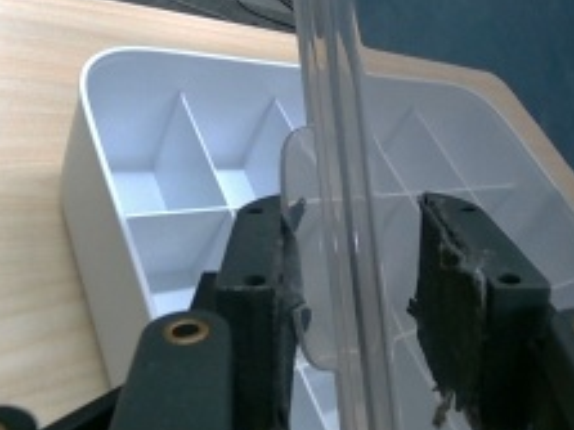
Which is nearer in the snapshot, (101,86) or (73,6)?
(101,86)

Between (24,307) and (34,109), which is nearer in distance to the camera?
(24,307)

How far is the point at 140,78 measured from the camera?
0.877ft

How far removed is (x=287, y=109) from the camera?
32.8 cm

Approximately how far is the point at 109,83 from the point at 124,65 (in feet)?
0.036

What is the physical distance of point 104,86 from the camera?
0.258m

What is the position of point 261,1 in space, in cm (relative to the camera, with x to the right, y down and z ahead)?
(-8.6, -71.5, 185.5)

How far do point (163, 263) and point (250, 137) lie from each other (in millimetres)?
104

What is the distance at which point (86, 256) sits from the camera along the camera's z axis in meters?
0.251

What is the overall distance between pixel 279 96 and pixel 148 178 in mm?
88

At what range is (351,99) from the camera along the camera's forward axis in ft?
0.286

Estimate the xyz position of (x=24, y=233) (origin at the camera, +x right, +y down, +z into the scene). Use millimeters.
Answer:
(-123, 8, 267)

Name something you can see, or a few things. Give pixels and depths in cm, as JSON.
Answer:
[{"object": "box", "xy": [93, 176], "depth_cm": 22.5}]

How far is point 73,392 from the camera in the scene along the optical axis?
0.236 meters

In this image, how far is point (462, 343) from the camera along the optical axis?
0.080 metres

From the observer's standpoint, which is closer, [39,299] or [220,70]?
[39,299]

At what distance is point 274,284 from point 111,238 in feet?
0.499

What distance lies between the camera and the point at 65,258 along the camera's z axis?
0.885 ft
